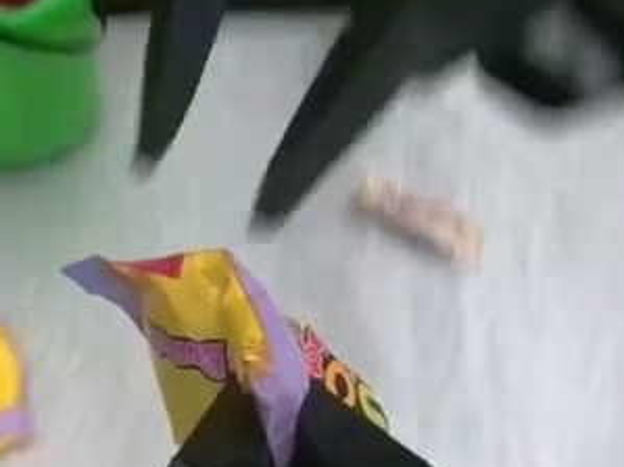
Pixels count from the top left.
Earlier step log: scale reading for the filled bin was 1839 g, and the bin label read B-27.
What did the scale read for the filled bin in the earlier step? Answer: The scale read 1839 g for the filled bin.
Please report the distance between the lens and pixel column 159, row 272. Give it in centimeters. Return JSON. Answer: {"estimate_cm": 11.4}
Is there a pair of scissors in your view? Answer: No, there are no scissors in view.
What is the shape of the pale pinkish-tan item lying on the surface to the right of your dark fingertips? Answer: Short and roughly cylindrical
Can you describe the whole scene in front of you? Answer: A pale surface holds a few items, including a yellow and purple wrapper near the bottom and a small pale tan piece to the right. Part of a green container shows at the upper left, and dark gripper fingers reach in from the top. The image is somewhat blurry.
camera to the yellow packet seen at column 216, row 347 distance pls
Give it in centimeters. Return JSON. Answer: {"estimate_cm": 10.7}
